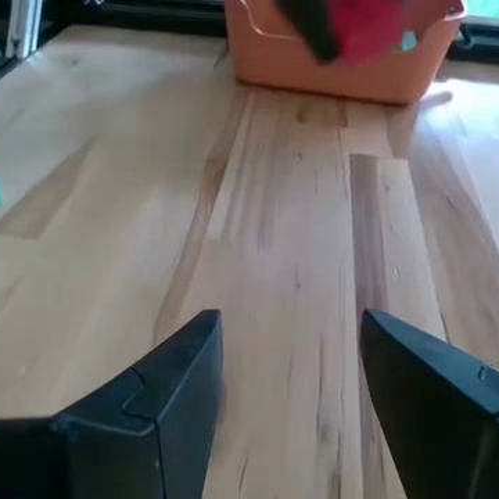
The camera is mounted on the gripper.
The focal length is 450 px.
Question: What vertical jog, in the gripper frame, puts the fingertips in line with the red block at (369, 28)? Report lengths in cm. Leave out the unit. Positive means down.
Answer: -7.7

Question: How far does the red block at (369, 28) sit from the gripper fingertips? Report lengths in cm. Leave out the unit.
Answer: 14.7

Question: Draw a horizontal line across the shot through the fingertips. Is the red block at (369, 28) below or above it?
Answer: above

